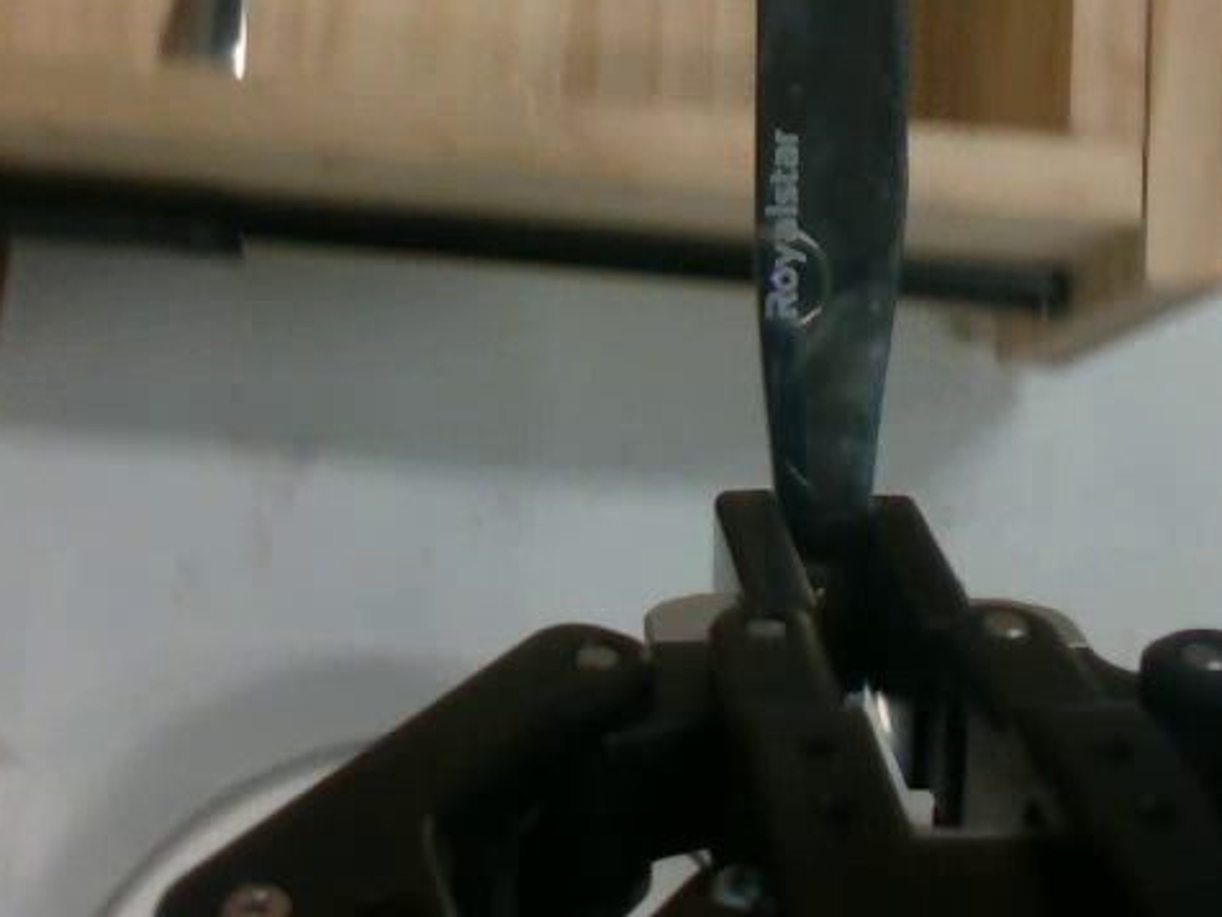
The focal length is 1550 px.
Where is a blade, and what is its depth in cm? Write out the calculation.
Pixel: (830, 139)
Opposite edges: (759, 117), (906, 118)
Size in pixels = √((906 - 759)² + (118 - 117)²) = 147 px
Real size ≈ 1.6 cm
Distance from the camera = focal length × real size / size in pixels = 1550 × 1.6 / 147 = 16.9 cm
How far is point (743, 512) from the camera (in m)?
0.174
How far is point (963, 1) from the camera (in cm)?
35.7
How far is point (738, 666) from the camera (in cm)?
12.7
